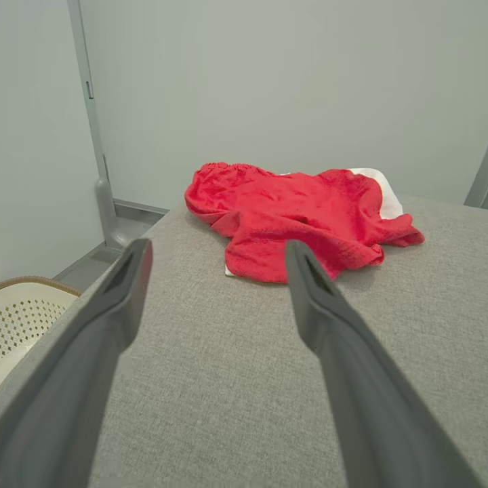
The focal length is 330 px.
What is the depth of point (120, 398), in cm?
21.7
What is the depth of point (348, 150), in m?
0.739
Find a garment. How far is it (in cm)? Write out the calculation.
Location: (297, 215)
Edges: (203, 220), (417, 230)
Size in pixels = √((417 - 203)² + (230 - 220)²) = 214 px
Actual size ≈ 22.0 cm
Distance from the camera = focal length · actual size / size in pixels = 330 · 22.0 / 214 = 33.9 cm
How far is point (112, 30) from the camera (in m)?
0.805
